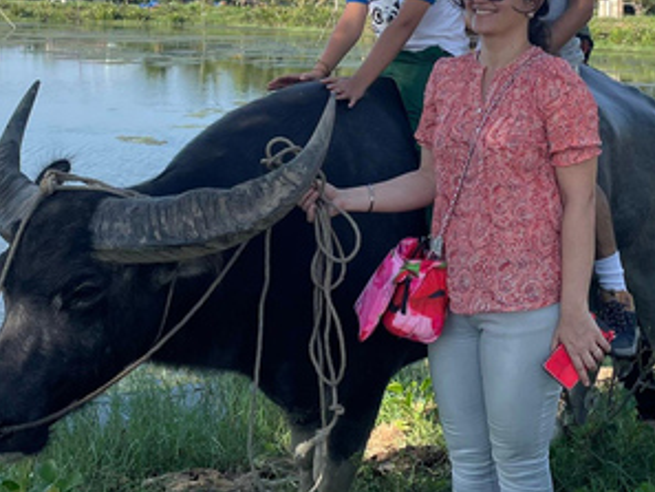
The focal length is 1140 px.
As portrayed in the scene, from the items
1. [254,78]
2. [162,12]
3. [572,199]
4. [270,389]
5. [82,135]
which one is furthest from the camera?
[162,12]

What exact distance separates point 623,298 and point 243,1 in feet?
195

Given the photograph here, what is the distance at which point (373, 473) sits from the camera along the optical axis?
397 centimetres

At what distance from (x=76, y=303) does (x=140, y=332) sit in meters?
0.19

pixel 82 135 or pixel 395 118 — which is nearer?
pixel 395 118

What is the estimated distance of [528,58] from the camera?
251 centimetres

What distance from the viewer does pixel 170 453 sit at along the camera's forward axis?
4.59m

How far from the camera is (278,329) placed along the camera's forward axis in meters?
3.21

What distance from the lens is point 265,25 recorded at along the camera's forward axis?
5069 centimetres

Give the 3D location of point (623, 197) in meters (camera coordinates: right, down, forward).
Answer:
(1.07, -0.18, 4.04)

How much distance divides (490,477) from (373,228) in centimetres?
82

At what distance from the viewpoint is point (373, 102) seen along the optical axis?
11.4ft

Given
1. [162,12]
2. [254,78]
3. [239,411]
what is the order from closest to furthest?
[239,411] < [254,78] < [162,12]

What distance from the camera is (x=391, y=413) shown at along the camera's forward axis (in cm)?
498

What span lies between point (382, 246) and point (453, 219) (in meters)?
0.66

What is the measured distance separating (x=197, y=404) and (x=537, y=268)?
301cm

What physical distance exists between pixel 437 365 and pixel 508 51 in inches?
29.7

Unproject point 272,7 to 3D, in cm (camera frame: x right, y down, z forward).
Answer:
(-256, -1125, 5341)

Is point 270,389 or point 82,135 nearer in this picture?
point 270,389

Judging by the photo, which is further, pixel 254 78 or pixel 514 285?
pixel 254 78

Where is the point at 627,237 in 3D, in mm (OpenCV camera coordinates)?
(1130, -32, 4197)

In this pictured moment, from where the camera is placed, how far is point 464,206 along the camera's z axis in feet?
8.46

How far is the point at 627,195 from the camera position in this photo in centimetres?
406
